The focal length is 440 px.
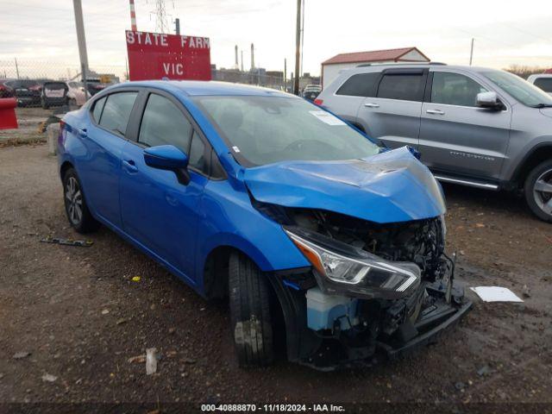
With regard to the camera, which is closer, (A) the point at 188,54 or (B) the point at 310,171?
(B) the point at 310,171

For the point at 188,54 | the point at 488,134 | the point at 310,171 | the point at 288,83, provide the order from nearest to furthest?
the point at 310,171 < the point at 488,134 < the point at 188,54 < the point at 288,83

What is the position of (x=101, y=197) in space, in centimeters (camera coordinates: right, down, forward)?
(-157, -9, 398)

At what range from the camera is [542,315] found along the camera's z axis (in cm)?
328

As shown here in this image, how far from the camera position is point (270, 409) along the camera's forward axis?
2324mm

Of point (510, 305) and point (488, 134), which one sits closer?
point (510, 305)

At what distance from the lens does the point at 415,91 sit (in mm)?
6445

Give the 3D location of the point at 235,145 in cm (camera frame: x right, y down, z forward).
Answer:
(-26, -40, 286)

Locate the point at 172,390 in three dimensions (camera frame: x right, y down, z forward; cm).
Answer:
(-58, 102, 246)

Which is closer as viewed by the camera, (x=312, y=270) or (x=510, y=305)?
(x=312, y=270)

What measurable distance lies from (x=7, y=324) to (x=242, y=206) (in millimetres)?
1943

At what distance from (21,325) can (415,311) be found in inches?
103

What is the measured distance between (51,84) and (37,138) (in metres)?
11.0

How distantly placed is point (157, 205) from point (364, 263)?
163cm

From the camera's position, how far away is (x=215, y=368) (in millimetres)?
2631

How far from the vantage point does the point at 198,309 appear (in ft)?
10.8

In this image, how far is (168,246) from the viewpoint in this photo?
3113 millimetres

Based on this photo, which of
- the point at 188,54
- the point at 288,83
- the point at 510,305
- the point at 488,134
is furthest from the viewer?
the point at 288,83

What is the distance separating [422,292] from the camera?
256 centimetres

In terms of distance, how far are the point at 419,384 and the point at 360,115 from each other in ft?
16.5

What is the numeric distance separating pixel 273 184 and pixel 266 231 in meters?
0.29

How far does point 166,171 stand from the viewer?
305cm

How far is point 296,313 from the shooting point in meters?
2.29
